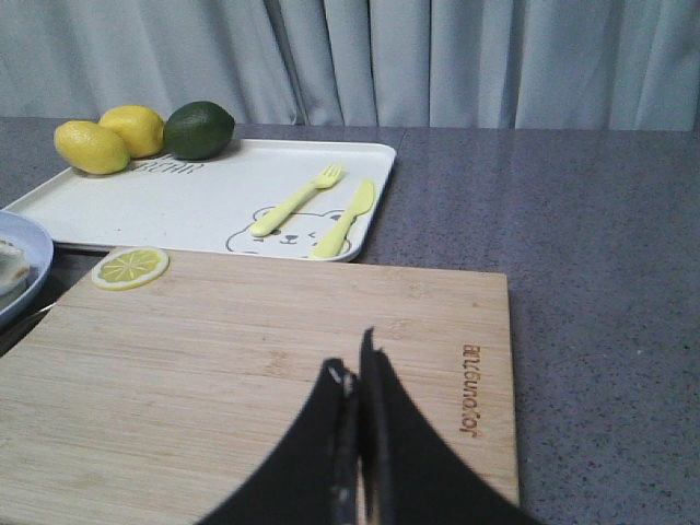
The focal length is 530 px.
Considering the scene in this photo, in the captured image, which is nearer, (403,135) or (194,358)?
(194,358)

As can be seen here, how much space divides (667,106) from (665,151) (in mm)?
73

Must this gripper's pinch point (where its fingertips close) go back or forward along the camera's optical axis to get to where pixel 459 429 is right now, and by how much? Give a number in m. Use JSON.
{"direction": "forward", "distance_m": 0.168}

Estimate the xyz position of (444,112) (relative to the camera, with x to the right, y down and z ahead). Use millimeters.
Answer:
(121, -186, 718)

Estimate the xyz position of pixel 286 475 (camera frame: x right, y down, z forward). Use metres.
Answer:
(-0.009, 0.030, 0.072)

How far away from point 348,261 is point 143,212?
0.769 feet

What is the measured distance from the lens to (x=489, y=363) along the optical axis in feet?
1.06

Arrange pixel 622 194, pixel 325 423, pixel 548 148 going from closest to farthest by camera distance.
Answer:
pixel 325 423 < pixel 622 194 < pixel 548 148

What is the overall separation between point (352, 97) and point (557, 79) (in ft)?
0.86

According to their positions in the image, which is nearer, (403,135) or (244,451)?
(244,451)

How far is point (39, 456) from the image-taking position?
288 millimetres

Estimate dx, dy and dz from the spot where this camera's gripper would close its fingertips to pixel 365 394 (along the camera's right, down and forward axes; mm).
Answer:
(1, -6, -22)

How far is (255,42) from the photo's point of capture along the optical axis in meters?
0.72

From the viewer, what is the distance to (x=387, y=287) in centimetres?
39.7

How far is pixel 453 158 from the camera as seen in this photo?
63.9 centimetres

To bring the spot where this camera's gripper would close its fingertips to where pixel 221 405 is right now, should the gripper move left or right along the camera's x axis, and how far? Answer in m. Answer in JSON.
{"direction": "left", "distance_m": 0.077}

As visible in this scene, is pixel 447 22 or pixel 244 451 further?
pixel 447 22

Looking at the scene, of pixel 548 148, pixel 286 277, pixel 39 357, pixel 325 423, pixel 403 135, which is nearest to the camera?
pixel 325 423

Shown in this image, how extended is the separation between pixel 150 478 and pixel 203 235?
0.27 meters

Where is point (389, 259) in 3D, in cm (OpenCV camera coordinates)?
(3.1, 0.7, 45.8)

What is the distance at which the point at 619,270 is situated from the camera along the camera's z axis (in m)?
0.42

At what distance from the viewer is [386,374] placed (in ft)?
0.34

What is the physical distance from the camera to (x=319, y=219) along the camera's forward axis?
1.700 feet

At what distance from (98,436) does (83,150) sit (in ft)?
1.37

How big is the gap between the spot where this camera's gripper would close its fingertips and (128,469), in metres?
0.21

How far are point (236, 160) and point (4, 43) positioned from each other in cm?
46.1

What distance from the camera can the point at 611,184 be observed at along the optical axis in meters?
0.56
